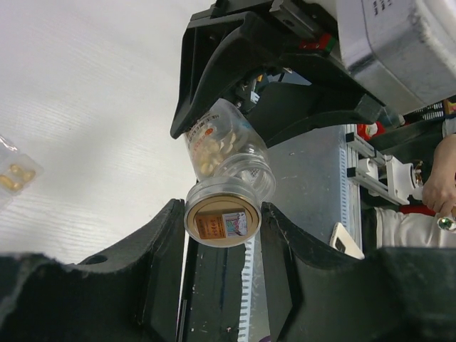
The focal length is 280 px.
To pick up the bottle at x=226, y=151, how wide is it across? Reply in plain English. My estimate is 1.9in.
